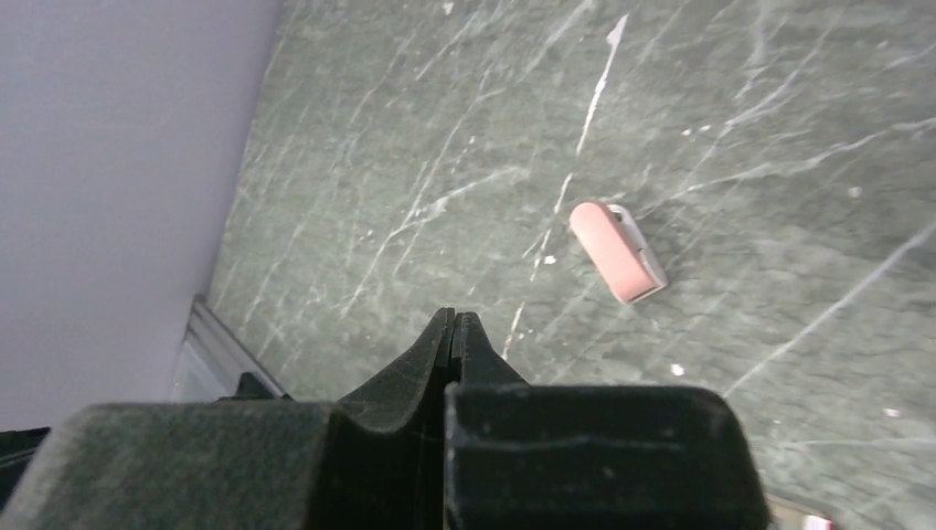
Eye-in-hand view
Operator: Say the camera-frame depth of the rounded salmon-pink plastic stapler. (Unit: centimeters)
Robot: Approximately 28 centimetres
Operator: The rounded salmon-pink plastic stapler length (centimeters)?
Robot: Approximately 6 centimetres
